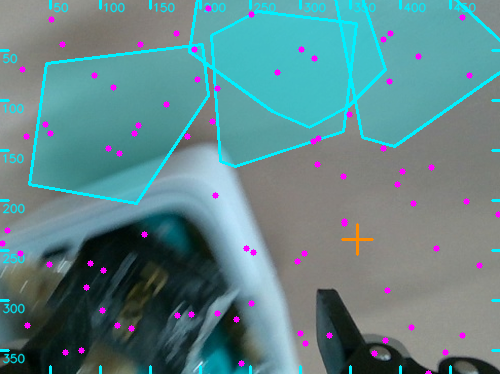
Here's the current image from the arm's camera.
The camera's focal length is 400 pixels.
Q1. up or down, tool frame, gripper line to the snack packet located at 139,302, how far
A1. down by 0.003 m

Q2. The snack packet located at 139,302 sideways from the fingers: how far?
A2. left by 0.027 m

